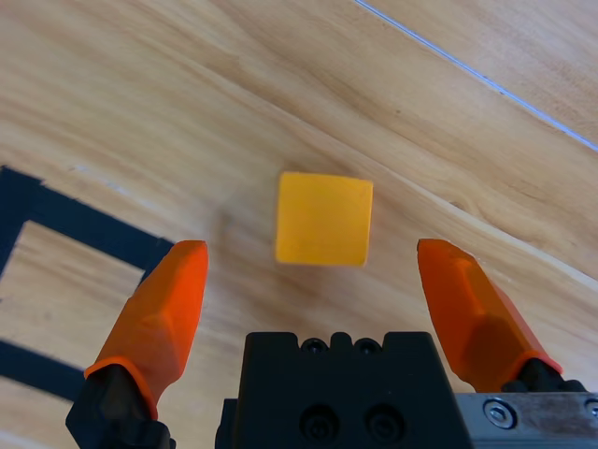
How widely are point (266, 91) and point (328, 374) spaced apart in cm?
15.2

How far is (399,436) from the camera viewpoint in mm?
63

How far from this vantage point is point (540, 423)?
7.1 cm

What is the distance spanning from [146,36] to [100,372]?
0.16 m

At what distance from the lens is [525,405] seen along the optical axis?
0.243ft

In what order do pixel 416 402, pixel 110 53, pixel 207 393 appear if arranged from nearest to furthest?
pixel 416 402, pixel 110 53, pixel 207 393

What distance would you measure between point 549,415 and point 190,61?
0.633 feet

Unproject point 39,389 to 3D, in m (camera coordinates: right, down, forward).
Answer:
(-0.138, 0.083, 0.192)

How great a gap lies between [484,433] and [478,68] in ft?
0.62

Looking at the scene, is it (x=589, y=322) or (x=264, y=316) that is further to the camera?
(x=589, y=322)

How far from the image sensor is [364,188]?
157 mm

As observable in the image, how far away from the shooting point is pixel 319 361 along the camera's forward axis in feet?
0.25

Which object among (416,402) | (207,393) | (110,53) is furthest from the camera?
(207,393)

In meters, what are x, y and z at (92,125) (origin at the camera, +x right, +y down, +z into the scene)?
(-0.102, -0.053, 0.179)

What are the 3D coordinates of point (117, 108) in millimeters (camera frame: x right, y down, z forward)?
(-90, -61, 180)

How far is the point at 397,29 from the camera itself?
18.8 centimetres

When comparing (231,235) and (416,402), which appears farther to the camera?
(231,235)

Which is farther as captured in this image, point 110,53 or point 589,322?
point 589,322

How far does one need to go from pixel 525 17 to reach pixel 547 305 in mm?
162

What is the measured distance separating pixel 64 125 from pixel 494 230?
23.4 cm

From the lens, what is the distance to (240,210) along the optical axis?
0.19m

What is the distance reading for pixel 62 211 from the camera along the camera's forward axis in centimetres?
18.3

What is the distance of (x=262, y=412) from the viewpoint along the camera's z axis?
0.07m
